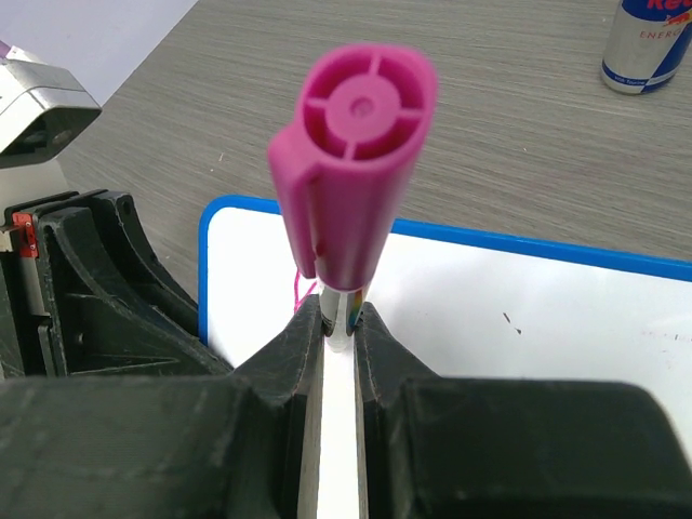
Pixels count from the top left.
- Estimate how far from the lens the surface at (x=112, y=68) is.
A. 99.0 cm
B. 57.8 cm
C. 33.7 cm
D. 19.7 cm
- B. 57.8 cm
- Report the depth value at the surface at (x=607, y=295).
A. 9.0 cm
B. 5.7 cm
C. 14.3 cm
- C. 14.3 cm
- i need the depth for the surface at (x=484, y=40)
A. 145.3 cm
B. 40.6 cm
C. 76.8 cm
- B. 40.6 cm
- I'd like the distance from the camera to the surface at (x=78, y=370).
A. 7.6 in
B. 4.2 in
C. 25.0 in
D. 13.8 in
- A. 7.6 in
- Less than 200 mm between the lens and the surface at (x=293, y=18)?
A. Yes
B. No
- B. No
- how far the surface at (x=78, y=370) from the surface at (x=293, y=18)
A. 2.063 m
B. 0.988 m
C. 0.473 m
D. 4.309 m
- C. 0.473 m
